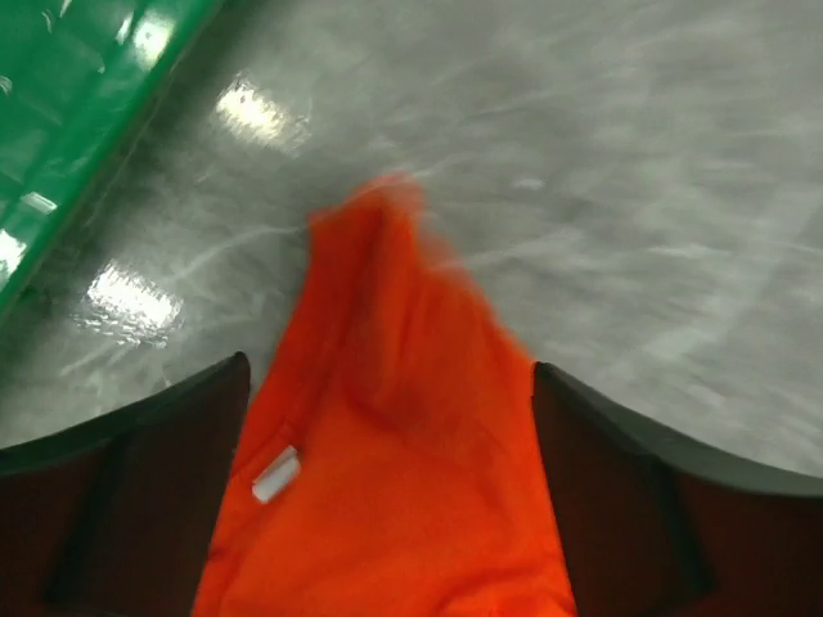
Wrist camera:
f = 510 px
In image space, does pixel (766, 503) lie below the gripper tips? Yes.
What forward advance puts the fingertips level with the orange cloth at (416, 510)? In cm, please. Roughly 0.6 centimetres.
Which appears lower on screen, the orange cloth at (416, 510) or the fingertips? The orange cloth at (416, 510).
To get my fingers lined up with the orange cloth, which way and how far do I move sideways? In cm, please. Right 0.9 centimetres.
